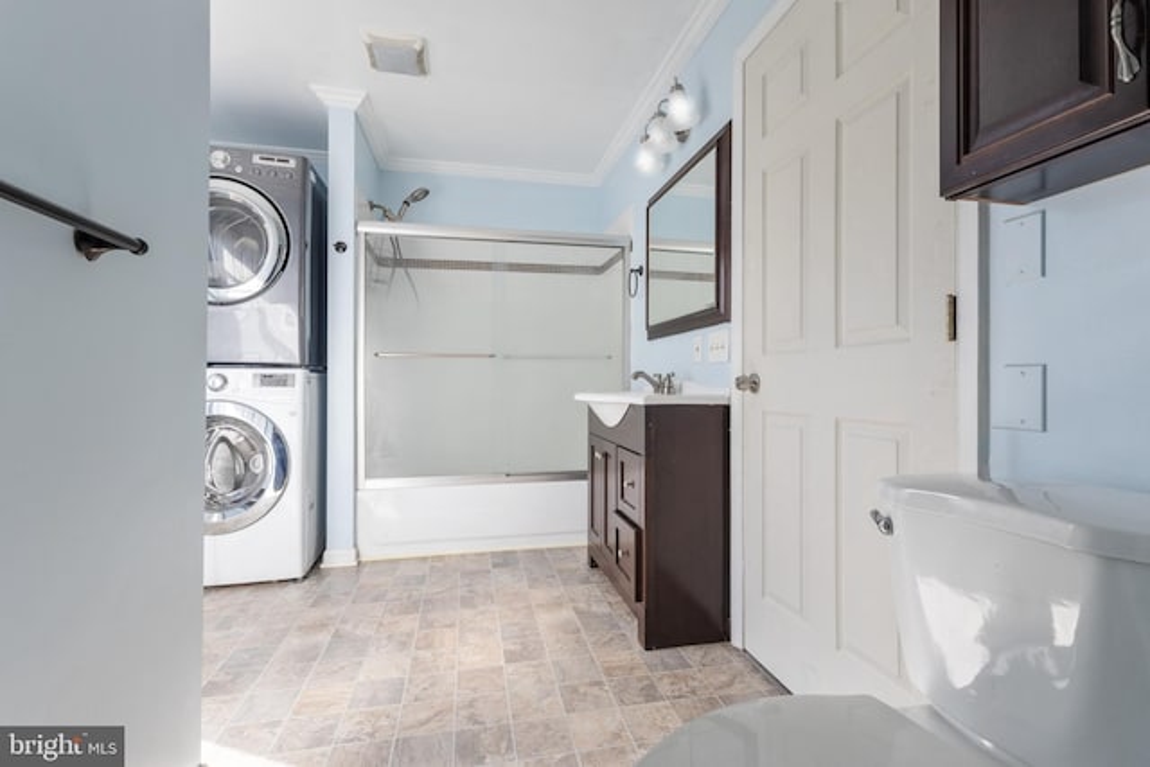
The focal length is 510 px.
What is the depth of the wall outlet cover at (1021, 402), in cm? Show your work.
Opposite edges: (1018, 363), (1018, 431)
Actual size: about 11.9 cm
Size in pixels = 431 - 363 = 68 px
Depth = focal length * actual size / size in pixels = 510 * 11.9 / 68 = 89.2 cm
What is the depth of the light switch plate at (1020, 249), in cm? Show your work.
Opposite edges: (1022, 213), (1024, 280)
Actual size: about 11.8 cm
Size in pixels = sqrt((1024 - 1022)^2 + (280 - 213)^2) = 67 px
Depth = focal length * actual size / size in pixels = 510 * 11.8 / 67 = 89.8 cm
